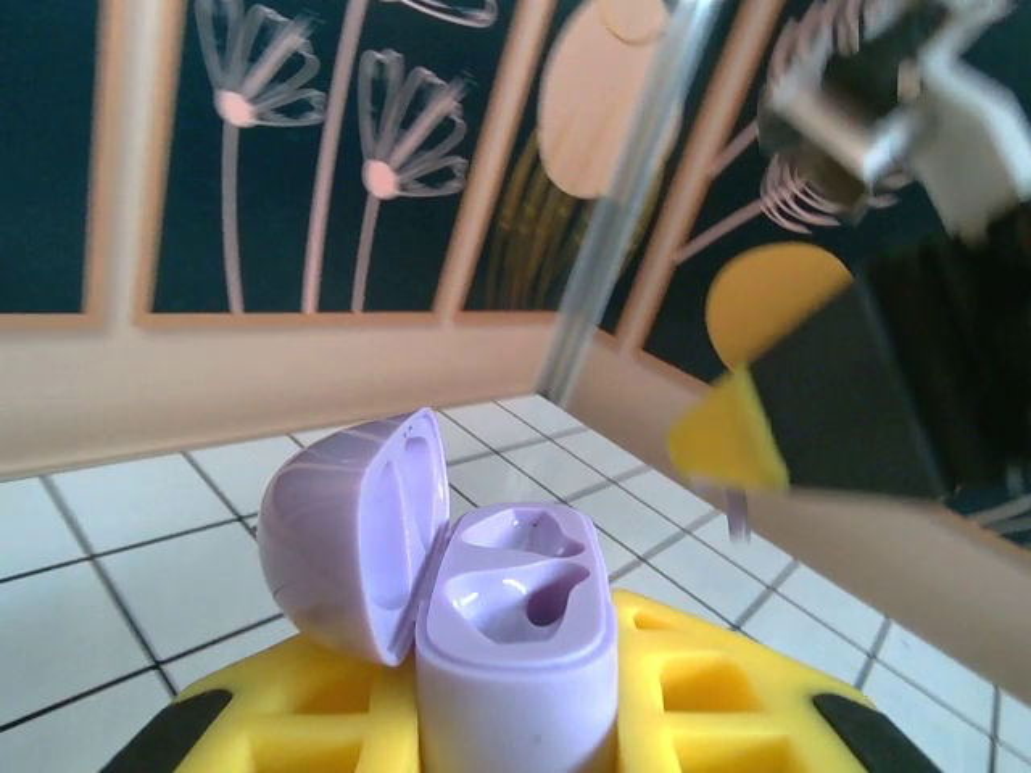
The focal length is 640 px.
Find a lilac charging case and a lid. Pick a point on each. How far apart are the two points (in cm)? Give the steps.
Lilac charging case: at (500, 596), depth ≈ 7.1 cm
Lid: at (351, 522), depth ≈ 6.1 cm
Offset in the image plane ≈ 1.7 cm
Depth offset = 7.1 − 6.1 = 1.0 cm
Total distance = √(offset in the image plane² + depth offset²) = √(1.7² + 1.0²) = 2.0 cm
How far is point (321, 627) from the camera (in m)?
0.063
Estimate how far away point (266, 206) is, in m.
0.526
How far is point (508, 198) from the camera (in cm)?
73.3
